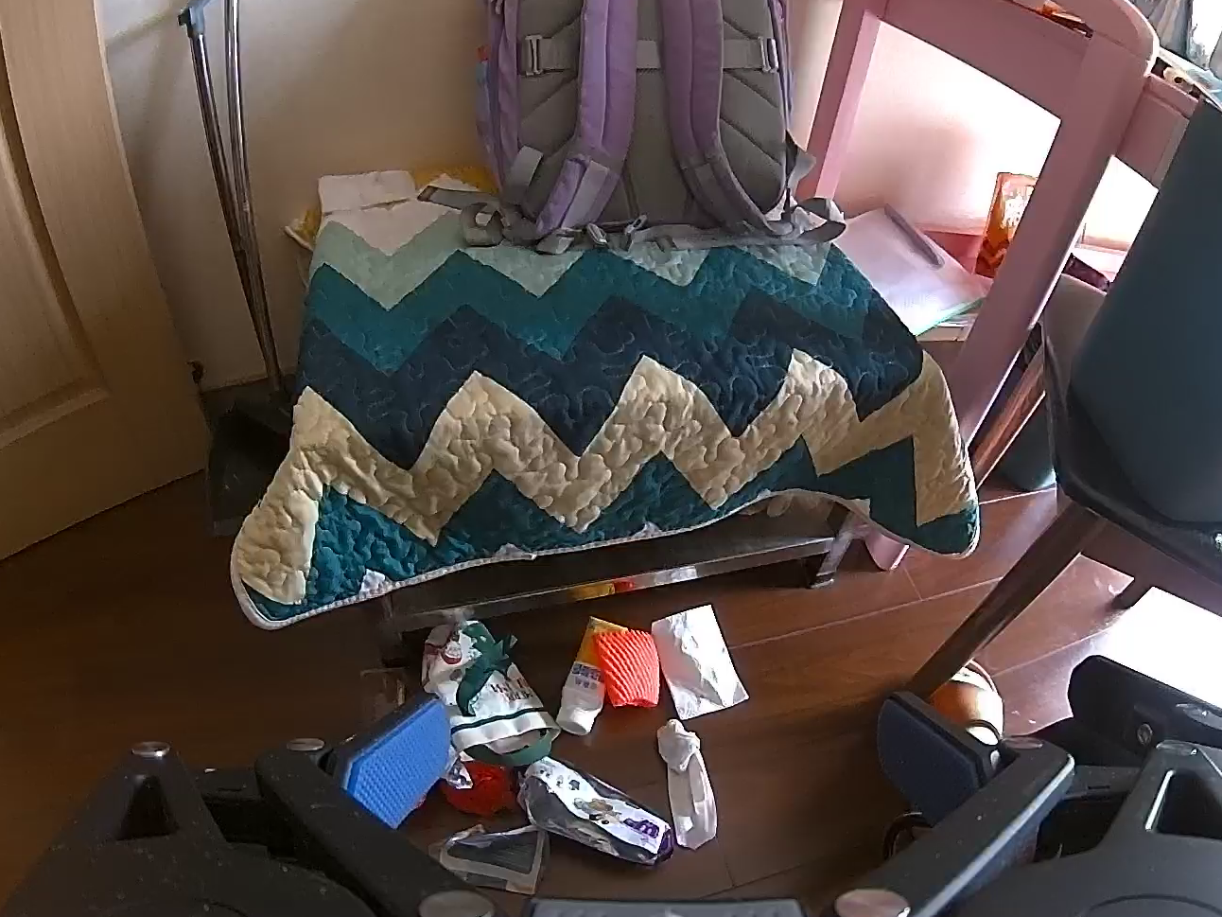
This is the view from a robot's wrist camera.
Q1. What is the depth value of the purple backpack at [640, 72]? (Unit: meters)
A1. 0.645 meters

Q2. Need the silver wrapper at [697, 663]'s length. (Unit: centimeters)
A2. 12.8 centimeters

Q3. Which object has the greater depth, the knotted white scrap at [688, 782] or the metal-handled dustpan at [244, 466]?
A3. the metal-handled dustpan

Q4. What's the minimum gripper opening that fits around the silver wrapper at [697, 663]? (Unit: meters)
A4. 0.087 meters

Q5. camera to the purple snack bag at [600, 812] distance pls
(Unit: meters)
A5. 0.685 meters

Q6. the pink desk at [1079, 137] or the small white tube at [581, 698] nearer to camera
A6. the pink desk

